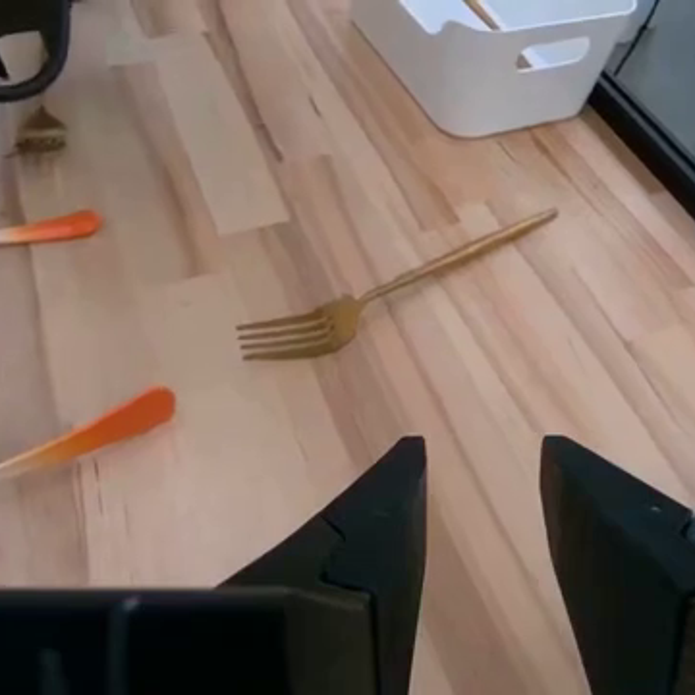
In this shot, the vertical image direction of the gold fork at [311, 334] with respect to the slim utensil at [76, 224] is down.
In the image, the sideways direction toward the slim utensil at [76, 224] for the gripper is left.
Relative to the gold fork at [311, 334], the gripper is on the right.
